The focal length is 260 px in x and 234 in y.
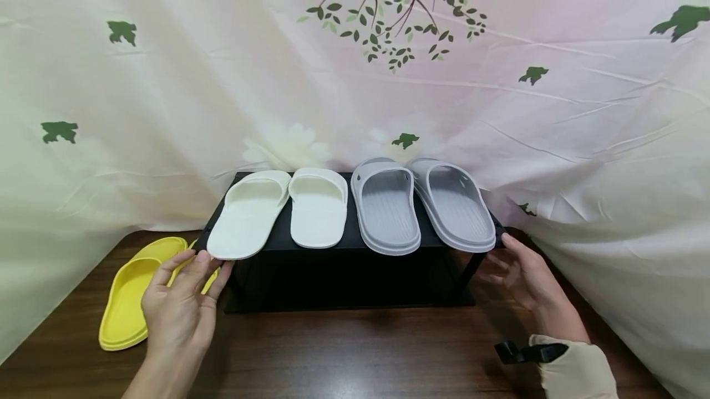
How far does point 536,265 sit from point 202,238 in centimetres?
46.2

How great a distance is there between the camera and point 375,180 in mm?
499

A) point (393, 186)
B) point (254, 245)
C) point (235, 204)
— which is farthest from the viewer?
point (393, 186)

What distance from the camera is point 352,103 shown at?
435mm

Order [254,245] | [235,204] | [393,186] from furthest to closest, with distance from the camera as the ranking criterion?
[393,186] > [235,204] > [254,245]

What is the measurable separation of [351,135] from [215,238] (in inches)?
11.91

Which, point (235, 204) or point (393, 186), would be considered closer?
point (235, 204)

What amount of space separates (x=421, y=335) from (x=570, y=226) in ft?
1.154

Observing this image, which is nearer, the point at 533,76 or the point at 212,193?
the point at 533,76

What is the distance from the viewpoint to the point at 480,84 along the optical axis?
433 millimetres

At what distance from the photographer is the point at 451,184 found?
0.487 metres

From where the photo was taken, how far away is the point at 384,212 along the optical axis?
40.9cm

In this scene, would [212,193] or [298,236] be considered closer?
[298,236]

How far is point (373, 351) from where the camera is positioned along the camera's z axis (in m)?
0.411

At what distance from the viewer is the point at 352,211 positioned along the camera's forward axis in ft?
1.393

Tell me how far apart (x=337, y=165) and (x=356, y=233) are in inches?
8.37

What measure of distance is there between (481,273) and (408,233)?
0.217 meters

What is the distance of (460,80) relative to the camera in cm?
42.2

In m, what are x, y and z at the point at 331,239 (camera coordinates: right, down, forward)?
(-0.028, 0.064, 0.363)

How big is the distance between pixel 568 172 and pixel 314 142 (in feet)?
1.533

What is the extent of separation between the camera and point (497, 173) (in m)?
0.507

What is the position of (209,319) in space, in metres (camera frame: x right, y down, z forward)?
(-0.168, 0.158, 0.304)

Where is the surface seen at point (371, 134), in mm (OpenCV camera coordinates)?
(39, -138, 489)
